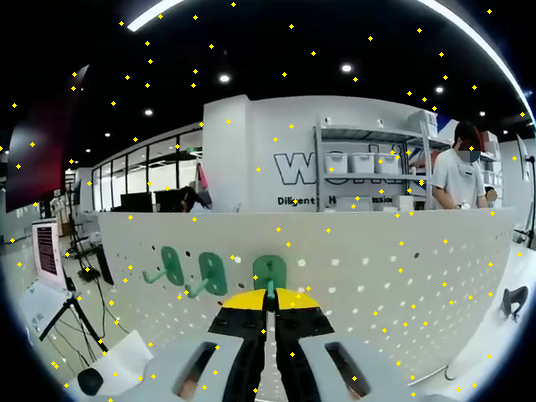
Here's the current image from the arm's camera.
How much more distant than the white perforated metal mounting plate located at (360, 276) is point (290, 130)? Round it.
92 inches
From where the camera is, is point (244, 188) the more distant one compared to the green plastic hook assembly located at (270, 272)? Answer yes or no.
Yes
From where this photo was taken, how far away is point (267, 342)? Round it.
6 inches
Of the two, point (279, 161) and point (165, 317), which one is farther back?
Point (279, 161)
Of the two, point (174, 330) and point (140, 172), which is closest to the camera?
Point (174, 330)
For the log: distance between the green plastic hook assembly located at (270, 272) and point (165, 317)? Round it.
7 inches
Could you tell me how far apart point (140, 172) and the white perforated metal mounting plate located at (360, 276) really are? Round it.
199 inches
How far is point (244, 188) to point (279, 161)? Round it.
26 inches
